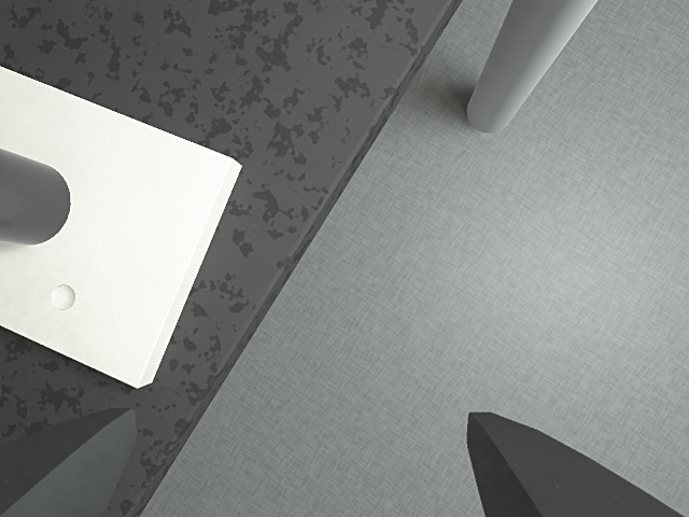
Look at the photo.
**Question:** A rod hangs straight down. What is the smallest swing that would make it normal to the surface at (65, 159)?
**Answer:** 0°

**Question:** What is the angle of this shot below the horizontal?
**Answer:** 84°

